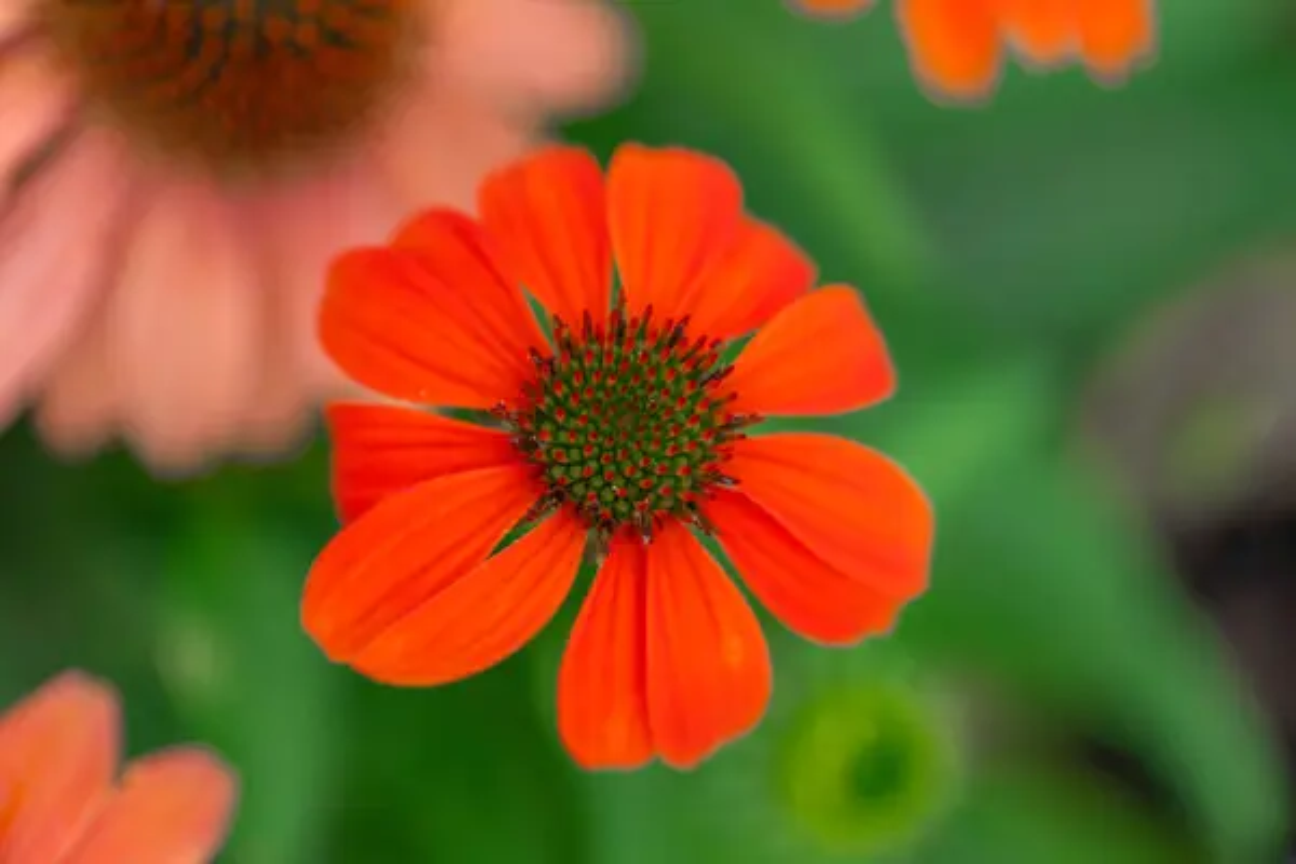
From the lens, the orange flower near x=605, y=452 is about 23.9 centimeters away.
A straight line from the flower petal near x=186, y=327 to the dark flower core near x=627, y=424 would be 10.6 centimeters long.
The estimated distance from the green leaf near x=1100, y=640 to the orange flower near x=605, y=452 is 18.3 centimeters.
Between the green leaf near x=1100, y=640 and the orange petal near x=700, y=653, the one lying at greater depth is the green leaf.
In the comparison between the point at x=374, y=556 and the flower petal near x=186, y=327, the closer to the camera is the point at x=374, y=556.
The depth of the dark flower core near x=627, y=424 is 24.1 centimeters.
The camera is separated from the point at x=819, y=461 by 24.7 centimeters.
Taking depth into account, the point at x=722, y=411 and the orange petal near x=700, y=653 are 2.5 centimeters apart.
